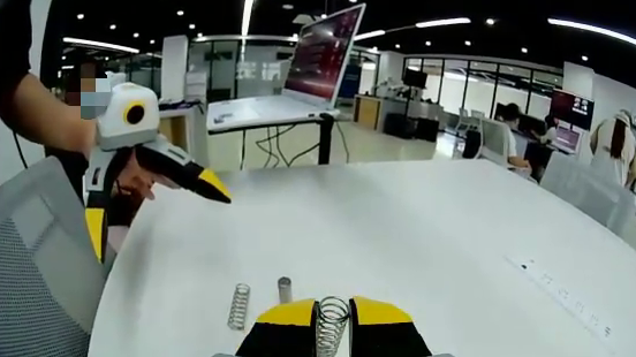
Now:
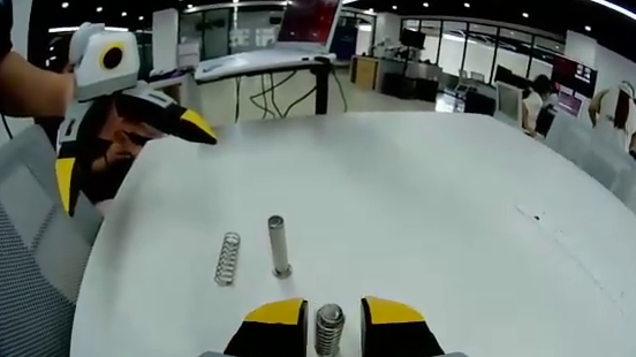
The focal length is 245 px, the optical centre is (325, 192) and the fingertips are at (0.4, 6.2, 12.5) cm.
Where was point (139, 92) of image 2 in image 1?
[159, 146]
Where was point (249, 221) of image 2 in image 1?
[257, 273]
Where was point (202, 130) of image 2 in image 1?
[218, 190]
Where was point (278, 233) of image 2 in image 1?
[286, 292]
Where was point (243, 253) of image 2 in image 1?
[252, 302]
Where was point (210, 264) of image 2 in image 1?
[222, 311]
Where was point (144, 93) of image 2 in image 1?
[163, 148]
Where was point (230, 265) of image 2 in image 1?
[241, 312]
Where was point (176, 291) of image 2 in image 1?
[192, 332]
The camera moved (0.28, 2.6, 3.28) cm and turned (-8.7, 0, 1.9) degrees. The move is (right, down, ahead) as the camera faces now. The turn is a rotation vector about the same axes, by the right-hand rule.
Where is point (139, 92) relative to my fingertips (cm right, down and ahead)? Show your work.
Match in image 1: (159, 146)
Lens distortion: too large to triangulate
Depth by eye: about 18.0 cm
Right of the camera: about -18.8 cm
Down from the camera: about -10.2 cm
From the fingertips = (right, down, depth) - fingertips = (-18.8, -10.2, 18.0) - (0.4, 6.2, 12.5) = (-19.2, -16.4, 5.5) cm
Between the fingers? no
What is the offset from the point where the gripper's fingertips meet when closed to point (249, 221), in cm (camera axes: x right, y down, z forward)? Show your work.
Match in image 1: (257, 273)
Lens distortion: too large to triangulate
Depth by eye: about 25.5 cm
Right of the camera: about -8.2 cm
Down from the camera: about 3.1 cm
From the fingertips = (right, down, depth) - fingertips = (-8.2, 3.1, 25.5) - (0.4, 6.2, 12.5) = (-8.6, -3.1, 13.0) cm
Between the fingers? no
